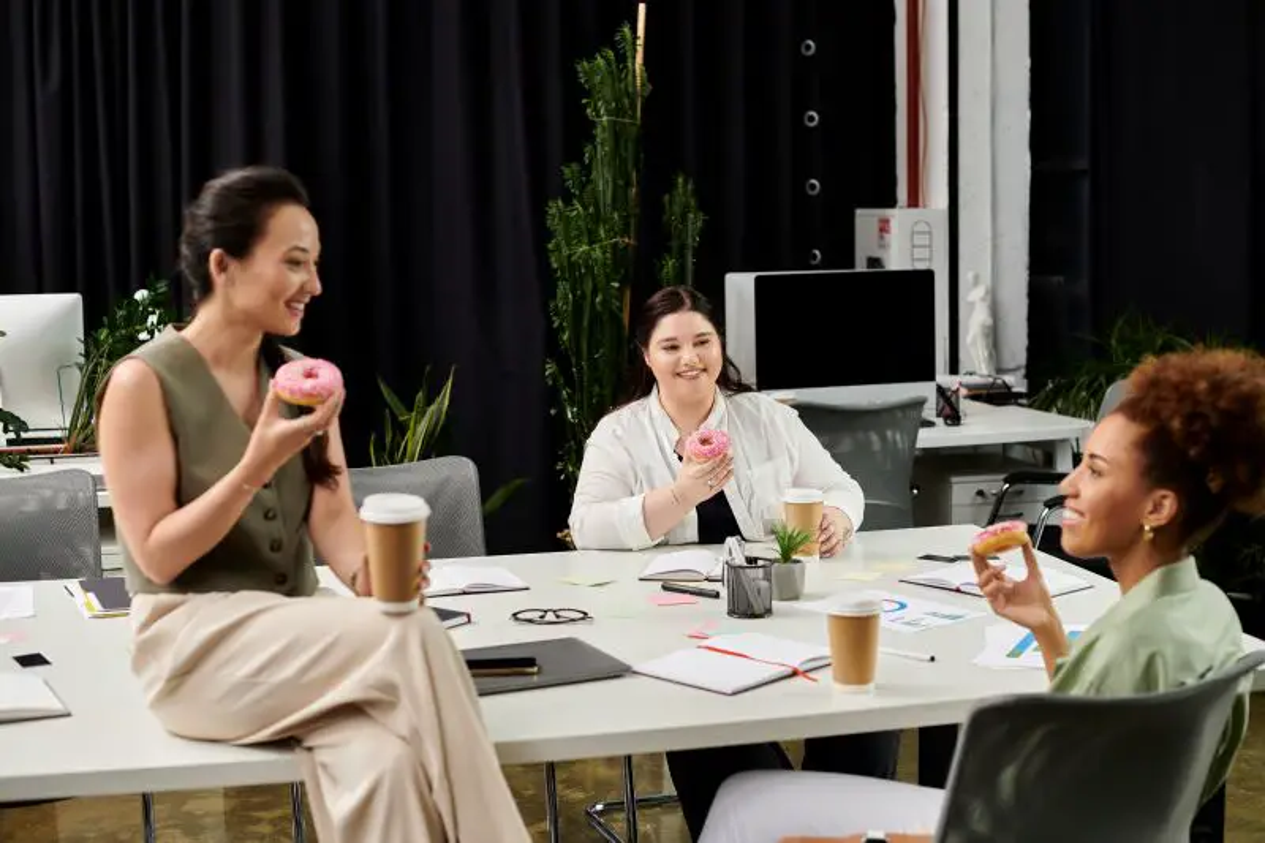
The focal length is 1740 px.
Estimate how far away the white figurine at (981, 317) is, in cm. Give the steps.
Edges: (976, 273), (981, 374)
True size ≈ 35.0 cm
Size in the image = √((981 - 976)² + (374 - 273)²) = 101 px
Distance = focal length · true size / size in the image = 1740 · 35.0 / 101 = 603.0 cm
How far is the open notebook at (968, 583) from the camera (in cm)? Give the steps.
Edges: (901, 581), (1087, 582)
True size ≈ 33.9 cm
Size in the image = √((1087 - 901)² + (582 - 581)²) = 186 px
Distance = focal length · true size / size in the image = 1740 · 33.9 / 186 = 317.1 cm
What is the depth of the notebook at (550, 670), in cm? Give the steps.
Edges: (475, 687), (630, 666)
True size ≈ 23.2 cm
Size in the image = √((630 - 475)² + (687 - 666)²) = 156 px
Distance = focal length · true size / size in the image = 1740 · 23.2 / 156 = 258.8 cm
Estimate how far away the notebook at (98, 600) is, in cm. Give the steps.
Edges: (68, 592), (126, 587)
True size ≈ 10.4 cm
Size in the image = √((126 - 68)² + (592 - 587)²) = 58 px
Distance = focal length · true size / size in the image = 1740 · 10.4 / 58 = 312.0 cm
